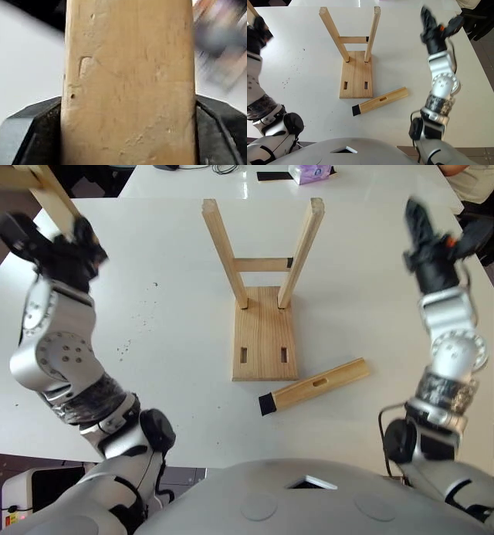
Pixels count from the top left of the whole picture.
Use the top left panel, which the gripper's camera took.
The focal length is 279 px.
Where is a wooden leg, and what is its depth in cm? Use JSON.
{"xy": [129, 66], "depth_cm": 8.4}
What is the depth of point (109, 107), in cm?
8.2
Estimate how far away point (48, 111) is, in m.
0.079
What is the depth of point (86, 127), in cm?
8.1
